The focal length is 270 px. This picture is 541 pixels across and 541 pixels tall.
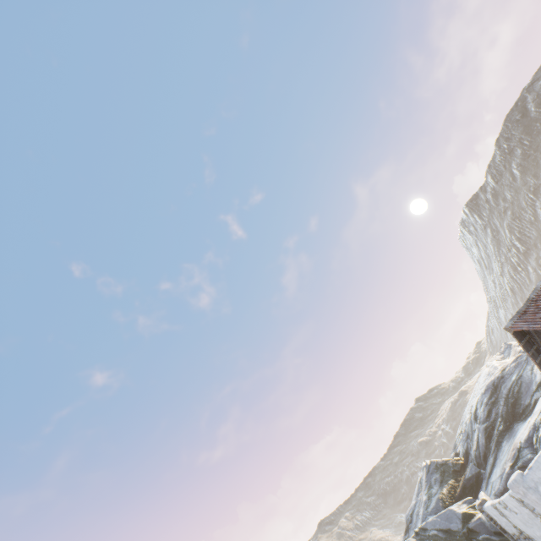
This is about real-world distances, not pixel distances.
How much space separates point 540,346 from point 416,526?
71.9 feet

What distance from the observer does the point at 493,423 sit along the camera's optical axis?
74.5ft

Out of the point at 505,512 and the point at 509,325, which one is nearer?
the point at 509,325

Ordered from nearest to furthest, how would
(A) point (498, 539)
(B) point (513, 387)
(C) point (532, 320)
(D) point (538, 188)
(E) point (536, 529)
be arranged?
(C) point (532, 320) → (E) point (536, 529) → (A) point (498, 539) → (B) point (513, 387) → (D) point (538, 188)

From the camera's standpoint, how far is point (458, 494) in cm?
2159

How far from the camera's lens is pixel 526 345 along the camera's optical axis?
11547 millimetres

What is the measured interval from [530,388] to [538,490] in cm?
1451

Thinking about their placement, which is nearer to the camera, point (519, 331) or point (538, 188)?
point (519, 331)

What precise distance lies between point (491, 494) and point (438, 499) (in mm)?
4368

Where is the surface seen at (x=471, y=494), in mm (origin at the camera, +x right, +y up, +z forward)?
(15818, -17616, 21312)

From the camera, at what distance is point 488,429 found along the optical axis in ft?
74.4

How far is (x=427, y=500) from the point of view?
72.4 ft

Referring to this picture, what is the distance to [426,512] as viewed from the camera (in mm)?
21297

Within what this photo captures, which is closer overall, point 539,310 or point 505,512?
point 539,310

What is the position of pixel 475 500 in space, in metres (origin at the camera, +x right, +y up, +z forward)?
(13.76, -15.46, 18.16)

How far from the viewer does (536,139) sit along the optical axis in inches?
3100

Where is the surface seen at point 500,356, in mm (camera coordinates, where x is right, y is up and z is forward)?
(23471, -8742, 27562)

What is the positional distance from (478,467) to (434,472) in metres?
3.51

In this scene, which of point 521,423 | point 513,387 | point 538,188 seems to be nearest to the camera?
point 521,423

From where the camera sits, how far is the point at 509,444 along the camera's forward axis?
20047 mm

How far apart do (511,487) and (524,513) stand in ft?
5.94

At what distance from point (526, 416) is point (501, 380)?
407cm

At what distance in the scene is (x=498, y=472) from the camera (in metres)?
19.0
